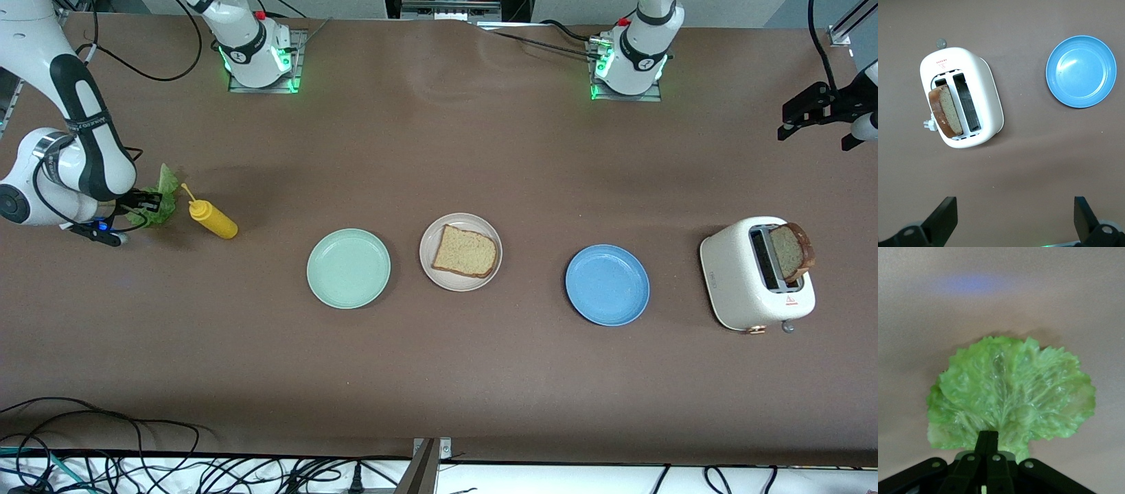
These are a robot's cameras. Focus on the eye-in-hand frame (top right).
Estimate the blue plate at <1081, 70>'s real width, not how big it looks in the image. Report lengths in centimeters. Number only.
19.8
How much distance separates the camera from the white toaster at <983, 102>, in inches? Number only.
17.2
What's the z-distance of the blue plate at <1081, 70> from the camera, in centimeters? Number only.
57.2
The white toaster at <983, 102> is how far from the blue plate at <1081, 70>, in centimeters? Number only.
30.4
